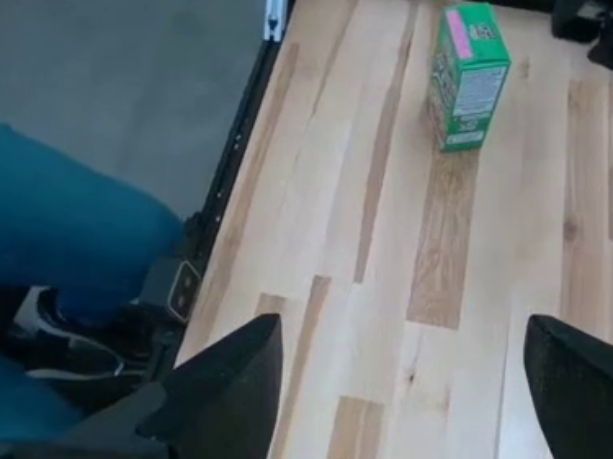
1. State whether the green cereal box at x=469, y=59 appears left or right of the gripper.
Should be right.
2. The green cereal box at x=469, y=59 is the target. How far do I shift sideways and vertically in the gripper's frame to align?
It's 0.081 m right and 0.049 m up in the gripper's frame.
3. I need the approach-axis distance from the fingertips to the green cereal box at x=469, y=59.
The green cereal box at x=469, y=59 is 0.367 m ahead.
